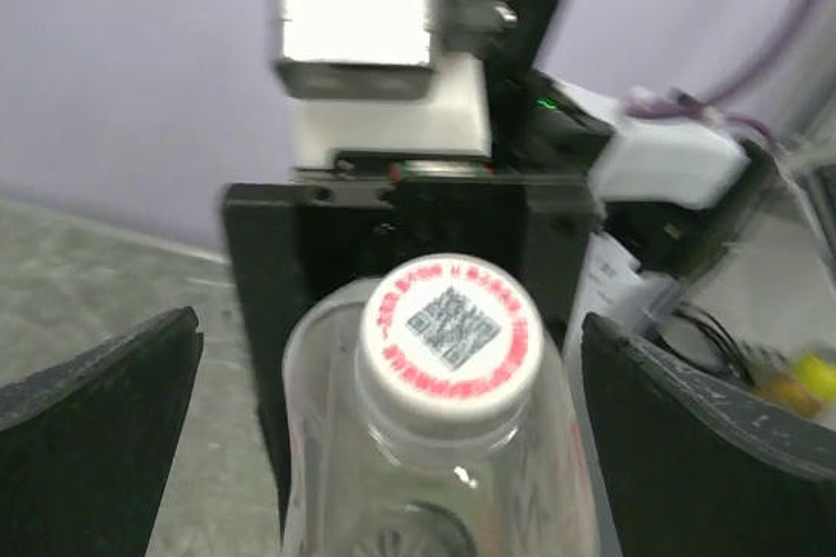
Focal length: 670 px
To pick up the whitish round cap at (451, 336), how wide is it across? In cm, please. About 2.8 centimetres.
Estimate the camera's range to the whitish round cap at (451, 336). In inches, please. About 4.0 inches.
